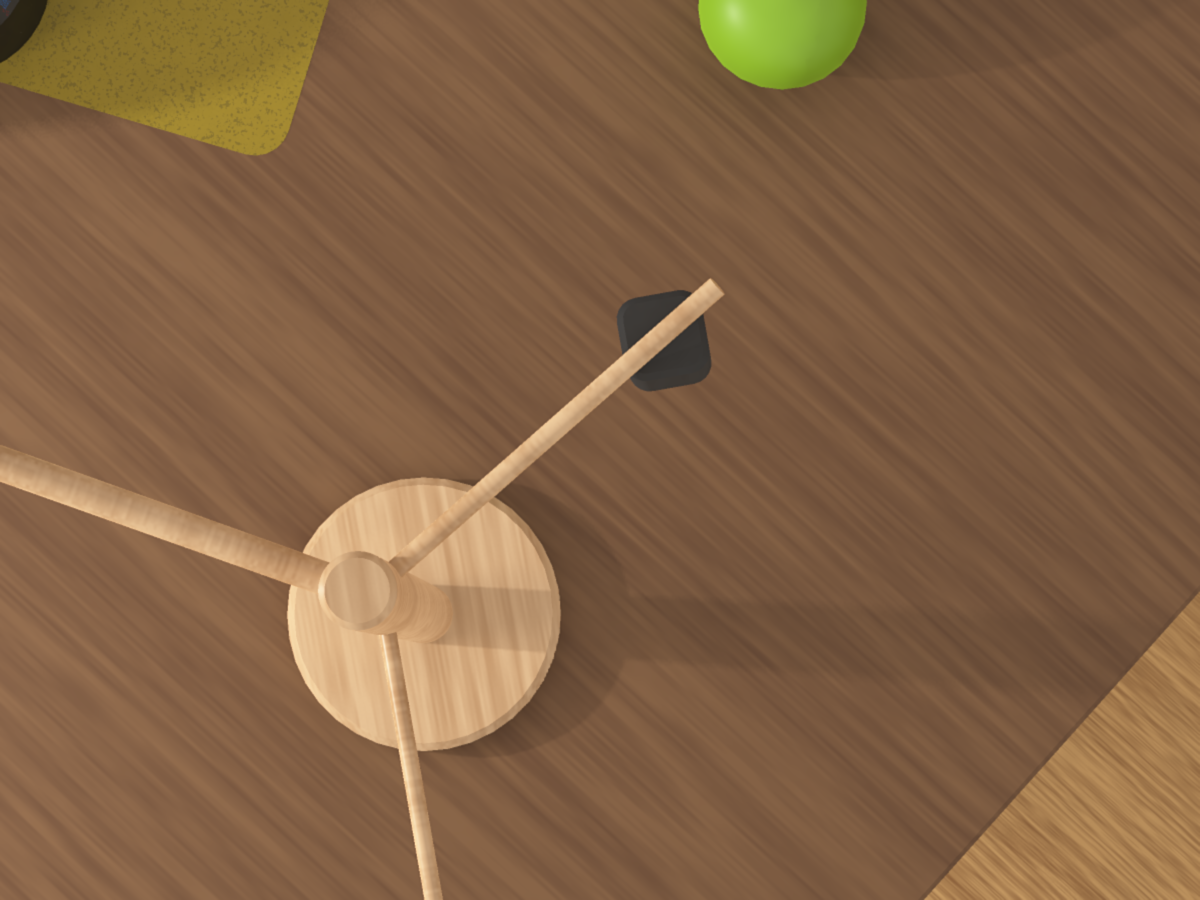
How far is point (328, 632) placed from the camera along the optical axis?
112.1 cm

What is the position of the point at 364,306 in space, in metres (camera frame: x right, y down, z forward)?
(-0.093, -0.057, 1.145)

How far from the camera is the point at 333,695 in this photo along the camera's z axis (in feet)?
3.671

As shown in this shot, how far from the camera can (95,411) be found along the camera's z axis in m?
1.142

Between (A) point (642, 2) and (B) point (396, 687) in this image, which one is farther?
(A) point (642, 2)

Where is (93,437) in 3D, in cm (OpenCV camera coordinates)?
(-20.0, -0.5, 114.1)

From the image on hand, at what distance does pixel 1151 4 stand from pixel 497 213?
274mm

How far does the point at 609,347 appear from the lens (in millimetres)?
1143

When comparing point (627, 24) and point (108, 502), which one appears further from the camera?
point (627, 24)

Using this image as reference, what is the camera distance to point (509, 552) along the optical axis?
1.123 m

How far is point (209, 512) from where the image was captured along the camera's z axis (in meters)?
1.139

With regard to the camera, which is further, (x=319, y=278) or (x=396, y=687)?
(x=319, y=278)

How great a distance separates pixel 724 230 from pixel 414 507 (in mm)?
165

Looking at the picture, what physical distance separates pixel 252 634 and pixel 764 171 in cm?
27.2

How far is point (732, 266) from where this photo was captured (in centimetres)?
114.6

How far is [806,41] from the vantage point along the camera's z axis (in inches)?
43.23

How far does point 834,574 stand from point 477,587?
14.0 cm
